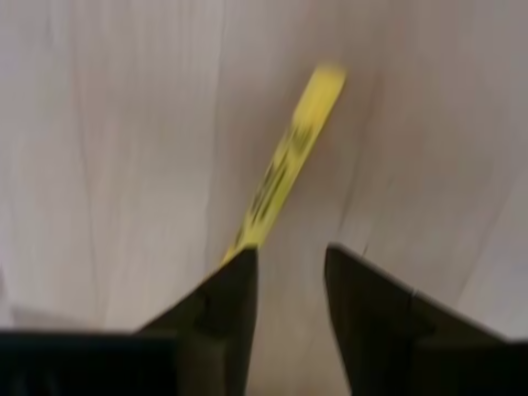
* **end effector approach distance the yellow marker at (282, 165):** 1.7 centimetres
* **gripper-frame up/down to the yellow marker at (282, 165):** up 2.7 centimetres
